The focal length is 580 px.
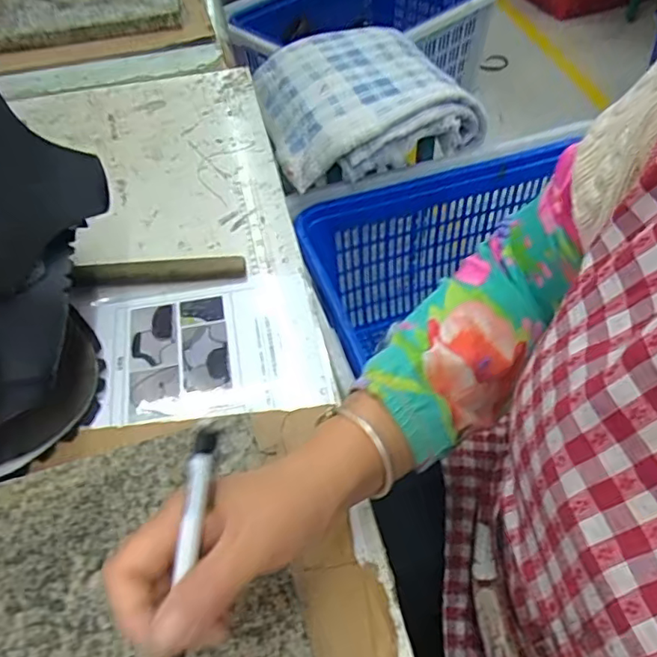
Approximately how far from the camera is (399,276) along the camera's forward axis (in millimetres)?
1387

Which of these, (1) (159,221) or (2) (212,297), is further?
(1) (159,221)

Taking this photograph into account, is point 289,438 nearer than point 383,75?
Yes

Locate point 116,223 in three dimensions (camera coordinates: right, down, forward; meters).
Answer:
(-0.228, -0.113, 0.621)

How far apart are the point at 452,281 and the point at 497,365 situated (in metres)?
0.068

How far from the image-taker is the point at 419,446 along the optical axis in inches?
14.14

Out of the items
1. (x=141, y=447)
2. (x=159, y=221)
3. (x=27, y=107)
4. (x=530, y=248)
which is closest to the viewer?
(x=530, y=248)

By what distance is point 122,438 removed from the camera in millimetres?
452

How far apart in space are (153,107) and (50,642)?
659mm

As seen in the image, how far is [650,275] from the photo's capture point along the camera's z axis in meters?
0.222

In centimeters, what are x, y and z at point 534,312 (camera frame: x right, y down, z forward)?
(13.7, -1.1, 38.3)

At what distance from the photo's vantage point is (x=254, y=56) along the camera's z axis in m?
1.665

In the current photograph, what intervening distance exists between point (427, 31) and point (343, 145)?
2.802 ft

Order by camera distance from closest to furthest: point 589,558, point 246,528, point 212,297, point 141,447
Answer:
point 589,558
point 246,528
point 141,447
point 212,297

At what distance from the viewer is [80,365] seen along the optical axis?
47.7cm

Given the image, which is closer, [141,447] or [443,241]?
[141,447]

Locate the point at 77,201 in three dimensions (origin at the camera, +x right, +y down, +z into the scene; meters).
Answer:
(-0.196, -0.099, 0.451)

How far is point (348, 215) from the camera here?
121.5 cm

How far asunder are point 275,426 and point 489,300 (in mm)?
188

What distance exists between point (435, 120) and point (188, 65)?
1.686 ft

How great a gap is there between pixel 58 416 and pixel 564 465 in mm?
374

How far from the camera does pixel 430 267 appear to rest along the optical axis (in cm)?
140.9

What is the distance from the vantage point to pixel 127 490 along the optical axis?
1.293 ft
